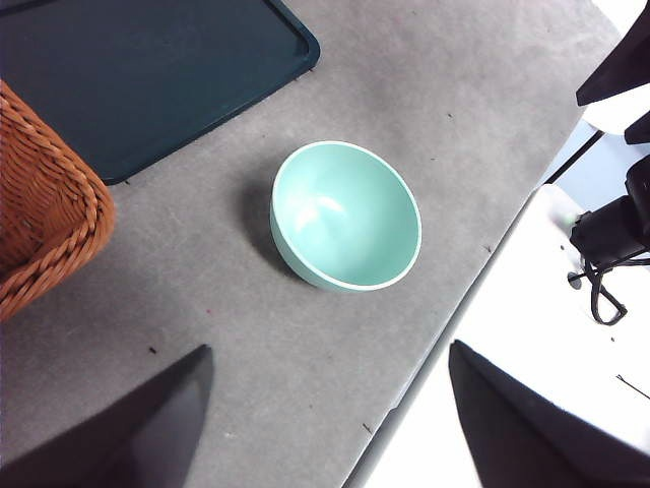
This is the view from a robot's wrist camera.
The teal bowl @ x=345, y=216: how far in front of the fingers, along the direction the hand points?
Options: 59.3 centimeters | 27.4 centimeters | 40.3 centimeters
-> 27.4 centimeters
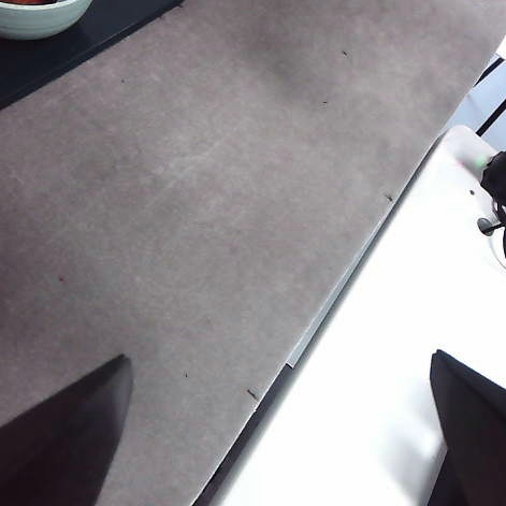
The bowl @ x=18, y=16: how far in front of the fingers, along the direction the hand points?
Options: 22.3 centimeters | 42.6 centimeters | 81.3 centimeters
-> 22.3 centimeters
